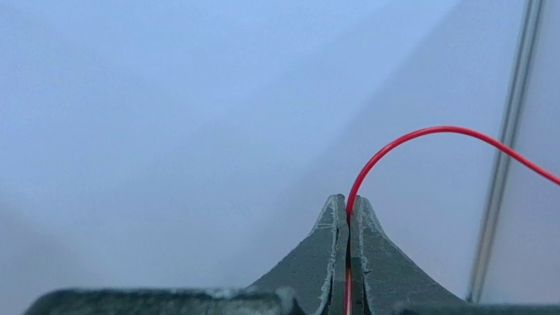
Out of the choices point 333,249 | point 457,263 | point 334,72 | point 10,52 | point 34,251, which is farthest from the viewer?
point 457,263

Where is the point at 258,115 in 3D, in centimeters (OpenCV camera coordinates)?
(-3.1, -6.7, 72.8)

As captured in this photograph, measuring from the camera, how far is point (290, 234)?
837 millimetres

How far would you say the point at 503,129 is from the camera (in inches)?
37.56

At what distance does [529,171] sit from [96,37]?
85.8 cm

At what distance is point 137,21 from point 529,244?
2.948ft

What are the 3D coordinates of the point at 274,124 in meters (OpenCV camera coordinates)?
(-0.007, -0.054, 0.745)

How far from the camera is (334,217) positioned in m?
0.12

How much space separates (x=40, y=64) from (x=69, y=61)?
3.1 centimetres

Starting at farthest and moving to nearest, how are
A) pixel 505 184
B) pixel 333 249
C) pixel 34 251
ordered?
pixel 505 184 → pixel 34 251 → pixel 333 249

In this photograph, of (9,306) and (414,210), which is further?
(414,210)

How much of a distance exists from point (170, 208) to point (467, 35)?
0.62 meters

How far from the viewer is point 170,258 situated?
763mm

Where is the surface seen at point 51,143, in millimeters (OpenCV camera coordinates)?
(-291, -18, 636)

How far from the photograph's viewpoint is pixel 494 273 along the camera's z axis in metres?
1.06

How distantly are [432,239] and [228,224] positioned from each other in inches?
19.33

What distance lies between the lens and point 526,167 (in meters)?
0.93

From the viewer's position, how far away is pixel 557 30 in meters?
0.82

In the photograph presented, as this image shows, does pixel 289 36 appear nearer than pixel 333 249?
No

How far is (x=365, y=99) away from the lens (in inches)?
31.20

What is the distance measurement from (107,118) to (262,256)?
35.6 cm

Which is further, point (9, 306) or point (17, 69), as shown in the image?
point (9, 306)

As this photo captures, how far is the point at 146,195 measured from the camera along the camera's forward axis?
2.324ft
